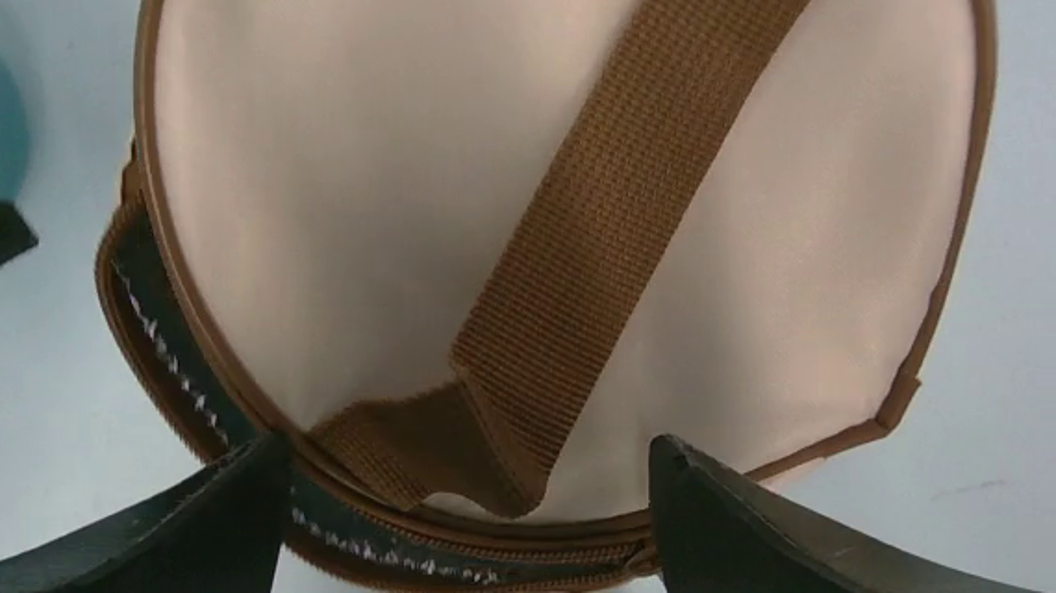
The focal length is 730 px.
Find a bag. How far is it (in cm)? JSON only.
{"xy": [497, 204], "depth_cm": 14.9}
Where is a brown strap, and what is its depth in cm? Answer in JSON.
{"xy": [486, 436], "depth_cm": 15.2}
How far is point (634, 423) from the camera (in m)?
0.16
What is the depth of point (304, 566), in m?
0.34
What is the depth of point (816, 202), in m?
0.15
